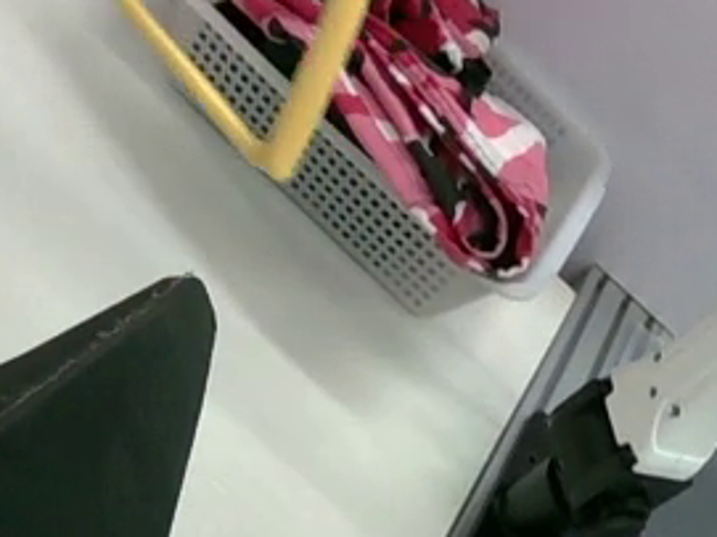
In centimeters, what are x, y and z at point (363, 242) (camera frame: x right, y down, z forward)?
(0.5, -2.1, 77.0)

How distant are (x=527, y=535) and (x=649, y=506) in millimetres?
97

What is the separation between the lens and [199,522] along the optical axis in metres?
0.615

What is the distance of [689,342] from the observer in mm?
583

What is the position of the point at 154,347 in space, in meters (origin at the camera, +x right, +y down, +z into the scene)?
(-0.025, 0.009, 0.134)

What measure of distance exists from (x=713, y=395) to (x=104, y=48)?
49.7 cm

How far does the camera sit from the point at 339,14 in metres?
0.200

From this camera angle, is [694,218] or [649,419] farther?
[694,218]

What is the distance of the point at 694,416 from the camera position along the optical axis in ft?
1.907

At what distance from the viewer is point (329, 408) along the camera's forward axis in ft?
2.325

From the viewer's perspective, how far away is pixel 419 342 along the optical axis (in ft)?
2.584

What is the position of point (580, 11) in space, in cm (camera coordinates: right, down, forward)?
(18.7, -21.7, 84.4)

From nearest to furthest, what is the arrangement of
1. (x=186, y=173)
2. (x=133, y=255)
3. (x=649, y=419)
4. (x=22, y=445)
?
(x=22, y=445)
(x=649, y=419)
(x=133, y=255)
(x=186, y=173)

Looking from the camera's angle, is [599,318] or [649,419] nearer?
[649,419]

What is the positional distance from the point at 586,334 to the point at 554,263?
0.166m

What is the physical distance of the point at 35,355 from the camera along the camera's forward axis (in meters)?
0.118

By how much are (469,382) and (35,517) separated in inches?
27.70

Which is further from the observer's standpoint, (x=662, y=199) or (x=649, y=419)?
(x=662, y=199)

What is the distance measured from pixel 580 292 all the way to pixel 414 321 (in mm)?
211

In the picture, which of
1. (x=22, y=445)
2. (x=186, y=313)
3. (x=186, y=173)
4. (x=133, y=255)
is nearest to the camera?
(x=22, y=445)

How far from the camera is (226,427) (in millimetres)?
659

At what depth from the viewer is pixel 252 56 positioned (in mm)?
706

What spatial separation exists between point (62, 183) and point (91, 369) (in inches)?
23.77
